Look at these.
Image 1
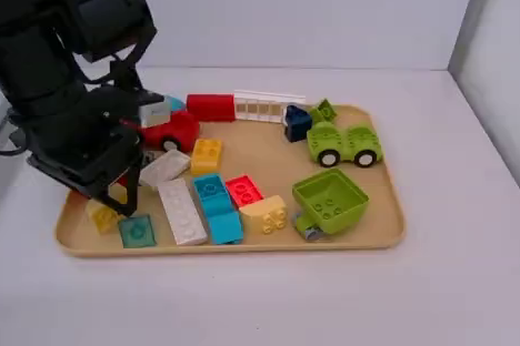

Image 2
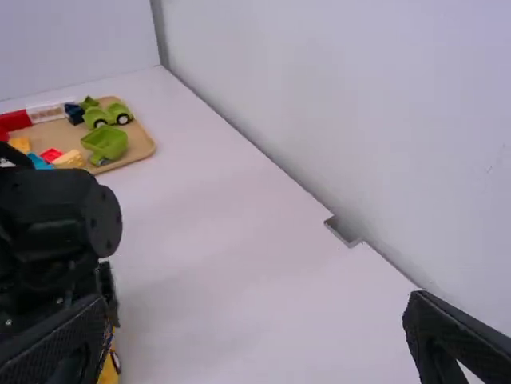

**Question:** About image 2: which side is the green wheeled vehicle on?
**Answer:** left

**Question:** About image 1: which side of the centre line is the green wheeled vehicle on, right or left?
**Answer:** right

